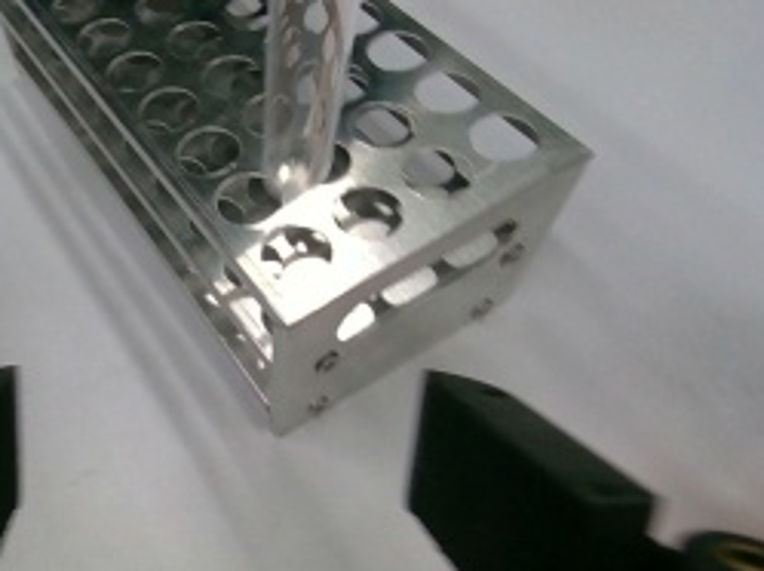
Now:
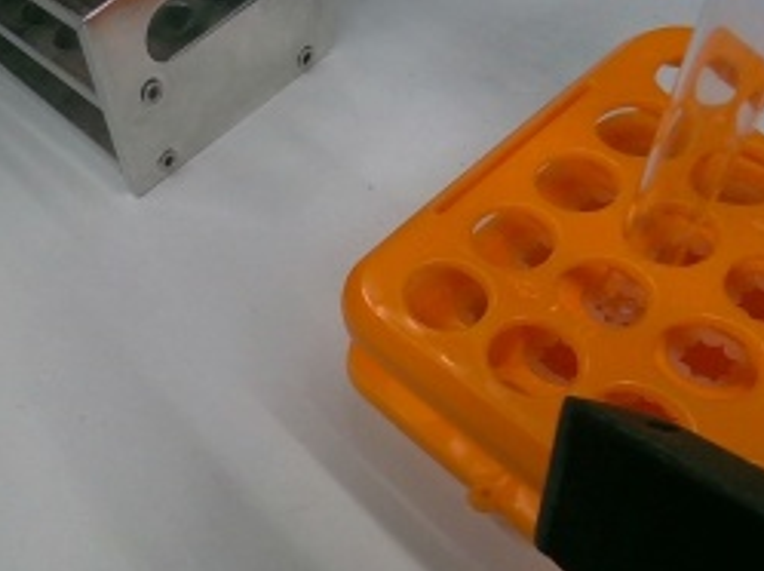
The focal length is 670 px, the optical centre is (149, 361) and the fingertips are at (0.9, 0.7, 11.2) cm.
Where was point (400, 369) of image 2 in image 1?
out of view
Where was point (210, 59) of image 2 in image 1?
[392, 330]
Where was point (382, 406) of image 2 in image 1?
out of view
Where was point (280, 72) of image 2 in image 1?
[453, 325]
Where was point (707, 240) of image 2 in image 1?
out of view
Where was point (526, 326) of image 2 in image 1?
out of view
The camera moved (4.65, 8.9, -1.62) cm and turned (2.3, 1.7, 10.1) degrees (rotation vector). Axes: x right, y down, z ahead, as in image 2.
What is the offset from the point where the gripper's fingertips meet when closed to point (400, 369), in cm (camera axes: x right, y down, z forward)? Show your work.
Match in image 1: out of view, so can't triangulate
Estimated depth ≈ 15.2 cm
Right of the camera = (x - centre x) * depth / focal length = (400 - 149) * 15.2 / 670 = 5.7 cm
Down from the camera = (y - centre y) * depth / focal length = (369 - 361) * 15.2 / 670 = 0.2 cm
Offset = (right, down, depth) - fingertips = (5.7, 0.2, 15.2) - (0.9, 0.7, 11.2) = (4.8, -0.5, 4.0) cm
Between the fingers? no
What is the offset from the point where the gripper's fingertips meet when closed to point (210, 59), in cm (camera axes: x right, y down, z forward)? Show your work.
Match in image 1: (392, 330)
Lens distortion: small
Without the rotation = (392, 330) rotated by (-2.3, -1.7, -10.1) degrees = (363, 317)
Parallax in y = 317 - 59 = 258 px
Pixels from centre = 317 - 361 = -44 px
Depth = (focal length * move down - pixels from centre * move ahead) / parallax = (670 * 8.9 - (-44) * (-1.62)) / 258 = (5963 - 71.28) / 258 = 5891.72 / 258 = 22.8 cm
Right of the camera = (x - centre x) * depth / focal length = (210 - 149) * 22.8 / 670 = 2.1 cm
Down from the camera = (y - centre y) * depth / focal length = (59 - 361) * 22.8 / 670 = -10.3 cm
Offset = (right, down, depth) - fingertips = (2.1, -10.3, 22.8) - (0.9, 0.7, 11.2) = (1.2, -11.0, 11.6) cm
Between the fingers? no
